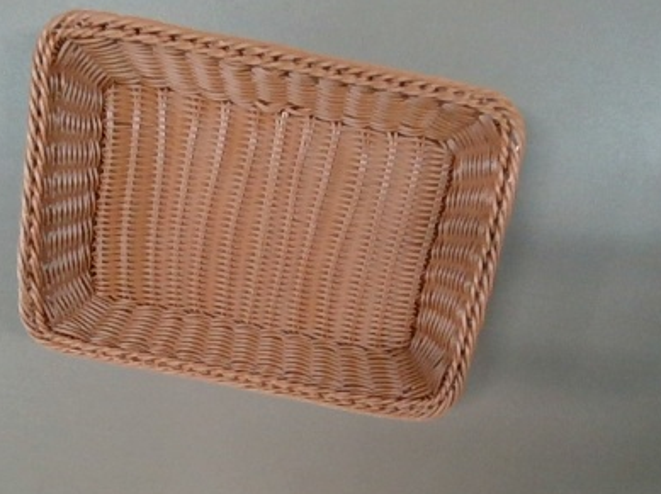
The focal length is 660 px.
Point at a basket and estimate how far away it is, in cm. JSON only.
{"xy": [257, 216], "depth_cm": 52.9}
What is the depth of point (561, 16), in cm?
48.5
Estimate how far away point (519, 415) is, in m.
0.572
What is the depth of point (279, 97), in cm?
48.9
